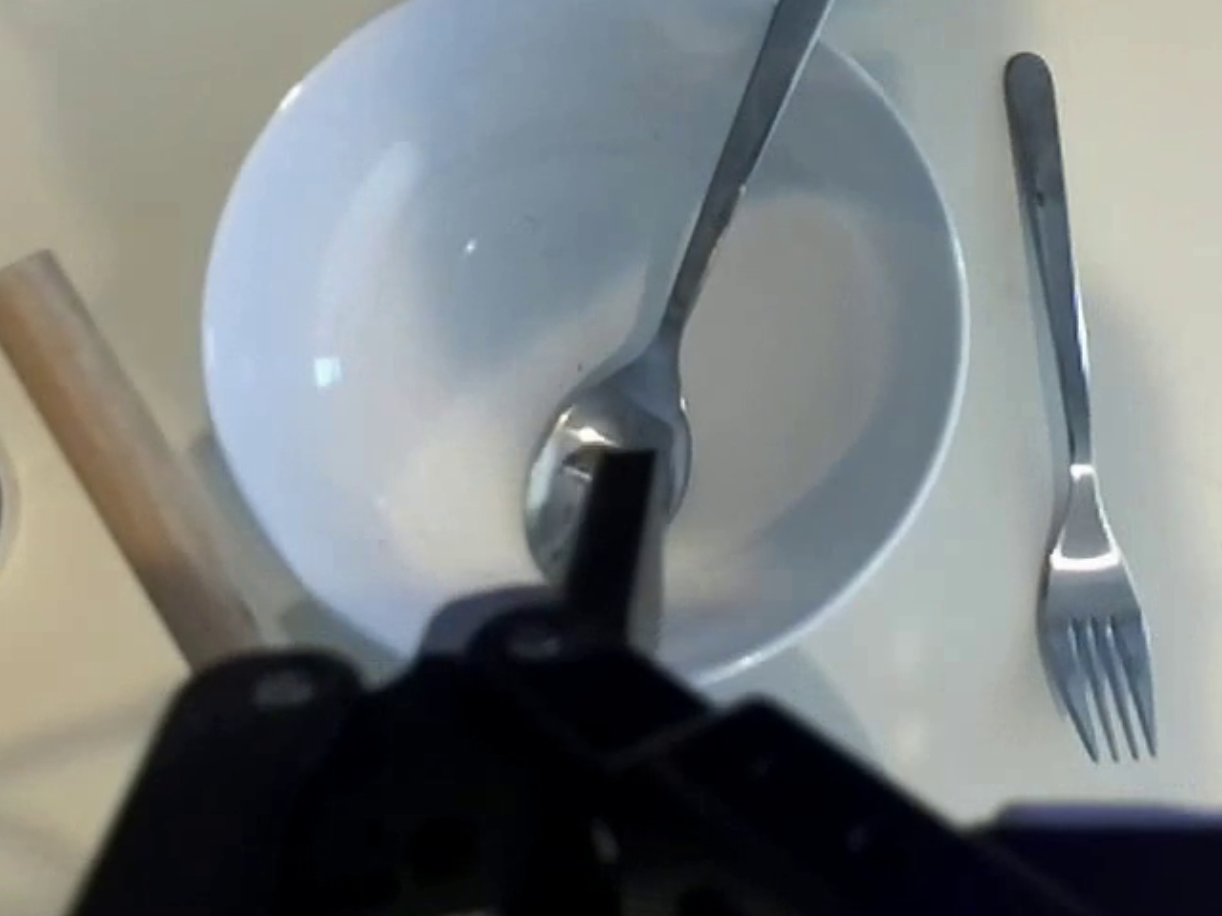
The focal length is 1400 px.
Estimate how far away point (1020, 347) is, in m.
0.383
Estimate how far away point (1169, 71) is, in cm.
40.1
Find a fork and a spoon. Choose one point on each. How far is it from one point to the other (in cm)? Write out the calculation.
Fork: at (1050, 226), depth ≈ 38.5 cm
Spoon: at (750, 130), depth ≈ 34.2 cm
Difference in the image plane ≈ 8.4 cm
Depth difference = 38.5 - 34.2 = 4.3 cm
Total distance = √(difference in the image plane² + depth difference²) = √(8.4² + 4.3²) = 9.4 cm
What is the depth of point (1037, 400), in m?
0.381
